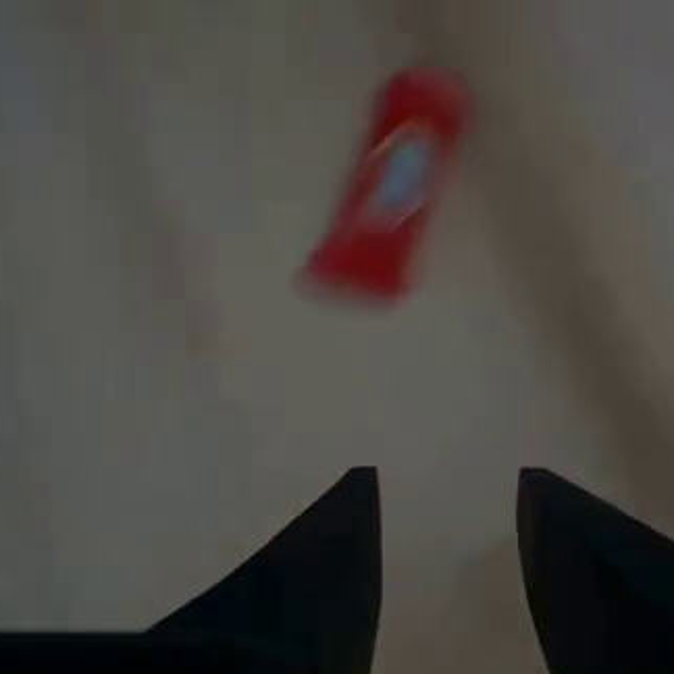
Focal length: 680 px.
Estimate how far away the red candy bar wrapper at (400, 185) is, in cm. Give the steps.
Actual span ≈ 3.4 cm
Edges: (356, 167), (435, 200)
Apparent span = √((435 - 356)² + (200 - 167)²) = 86 px
Distance = focal length · actual span / apparent span = 680 · 3.4 / 86 = 26.9 cm
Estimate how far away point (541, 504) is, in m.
0.09
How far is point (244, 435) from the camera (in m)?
0.24
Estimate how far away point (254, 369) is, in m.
0.24
